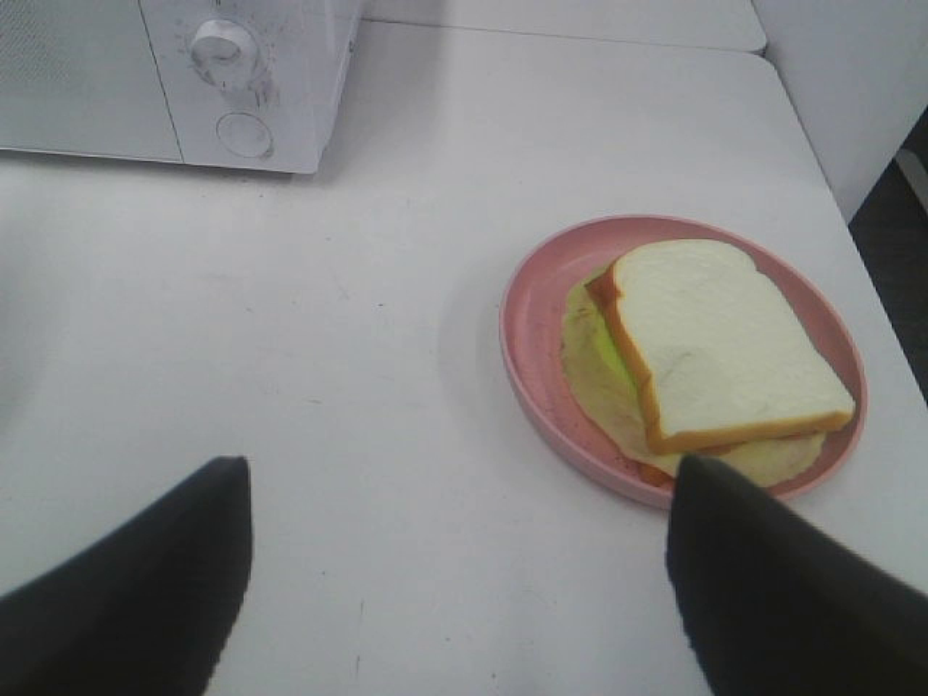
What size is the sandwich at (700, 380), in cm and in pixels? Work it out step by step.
Real size ≈ 14.8 cm
Endpoints: (619, 259), (771, 485)
Apparent size = √((771 - 619)² + (485 - 259)²) = 272 px
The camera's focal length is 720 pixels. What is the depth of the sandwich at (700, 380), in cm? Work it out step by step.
Distance = focal length × real size / apparent size = 720 × 14.8 / 272 = 39.2 cm
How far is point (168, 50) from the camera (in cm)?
44.1
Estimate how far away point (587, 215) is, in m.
0.530
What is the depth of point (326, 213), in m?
0.512
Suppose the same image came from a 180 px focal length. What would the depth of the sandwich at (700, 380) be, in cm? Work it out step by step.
Distance = focal length × real size / apparent size = 180 × 14.8 / 272 = 9.8 cm
